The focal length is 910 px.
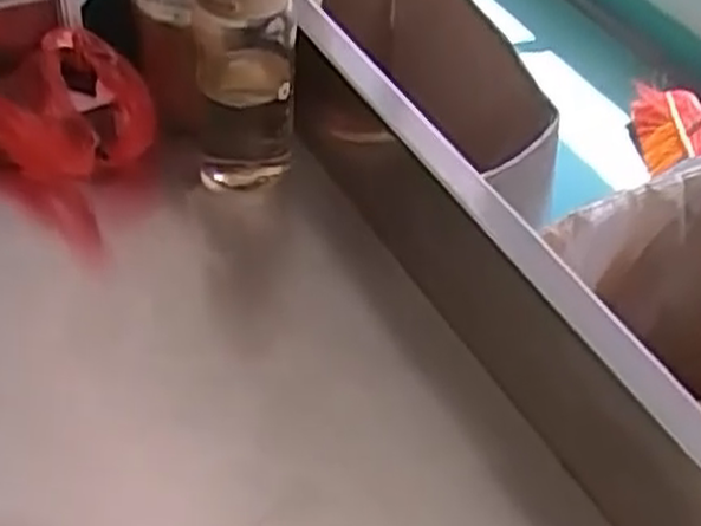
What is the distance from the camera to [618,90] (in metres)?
2.368

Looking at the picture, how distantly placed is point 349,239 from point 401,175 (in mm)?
72

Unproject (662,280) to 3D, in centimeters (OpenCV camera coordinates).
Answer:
(37.5, 2.3, 112.2)

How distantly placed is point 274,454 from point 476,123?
0.934 m

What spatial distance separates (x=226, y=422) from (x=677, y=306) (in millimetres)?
691

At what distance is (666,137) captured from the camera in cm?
218.9

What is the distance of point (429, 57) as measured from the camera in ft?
4.778

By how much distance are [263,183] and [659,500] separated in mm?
390

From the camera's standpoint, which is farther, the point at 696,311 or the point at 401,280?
the point at 696,311

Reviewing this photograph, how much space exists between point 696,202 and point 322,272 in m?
0.458

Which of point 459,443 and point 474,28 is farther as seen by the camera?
point 474,28

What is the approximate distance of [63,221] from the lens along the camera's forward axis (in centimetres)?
78.9

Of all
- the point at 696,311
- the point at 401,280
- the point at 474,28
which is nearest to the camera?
the point at 401,280

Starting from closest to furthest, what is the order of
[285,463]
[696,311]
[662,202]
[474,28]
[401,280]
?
[285,463] → [401,280] → [662,202] → [696,311] → [474,28]

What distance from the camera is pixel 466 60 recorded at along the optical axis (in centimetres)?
140.5

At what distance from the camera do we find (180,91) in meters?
0.762

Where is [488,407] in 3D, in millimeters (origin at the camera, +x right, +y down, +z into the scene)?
(96, 101, 632)

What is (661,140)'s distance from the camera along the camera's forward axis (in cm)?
220.4

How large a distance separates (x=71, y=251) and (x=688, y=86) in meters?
1.803

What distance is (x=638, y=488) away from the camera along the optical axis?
21.59 inches

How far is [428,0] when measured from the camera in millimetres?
1399

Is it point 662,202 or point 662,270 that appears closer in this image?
point 662,202

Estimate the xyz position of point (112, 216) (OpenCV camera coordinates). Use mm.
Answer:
(-207, -40, 785)
